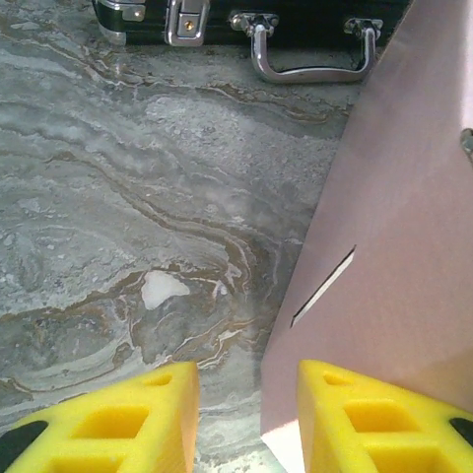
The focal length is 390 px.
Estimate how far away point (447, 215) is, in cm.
7.1
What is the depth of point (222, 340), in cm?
17.4
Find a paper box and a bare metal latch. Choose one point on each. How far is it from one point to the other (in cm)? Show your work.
Paper box: at (431, 231), depth ≈ 7.4 cm
Bare metal latch: at (188, 15), depth ≈ 24.0 cm
Gap across the image ≈ 15.4 cm
Depth gap = 24.0 - 7.4 = 16.6 cm
Total distance = sqrt(gap across the image^2 + depth gap^2) = sqrt(15.4^2 + 16.6^2) = 22.6 cm
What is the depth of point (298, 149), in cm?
25.1
